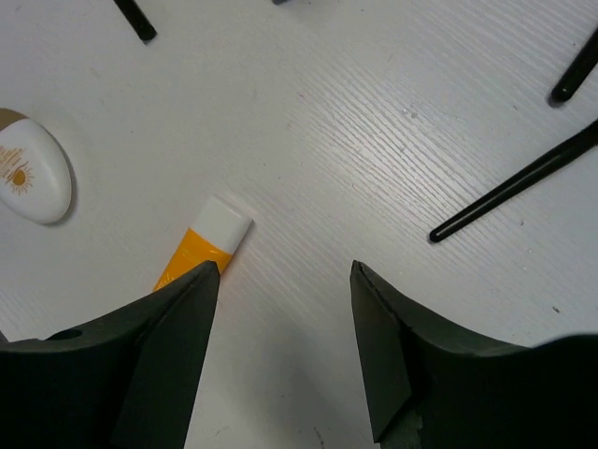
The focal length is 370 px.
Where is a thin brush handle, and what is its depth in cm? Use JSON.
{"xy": [582, 142], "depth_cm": 19.9}
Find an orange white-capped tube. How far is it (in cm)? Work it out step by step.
Location: (212, 238)
Edges: (181, 241), (225, 267)
Apparent size = sqrt((225 - 181)^2 + (267 - 241)^2) = 51 px
Real size ≈ 3.4 cm
Depth = focal length * real size / apparent size = 370 * 3.4 / 51 = 24.7 cm
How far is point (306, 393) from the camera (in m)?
0.23
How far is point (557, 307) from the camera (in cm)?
20.3
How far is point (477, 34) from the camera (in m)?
0.22
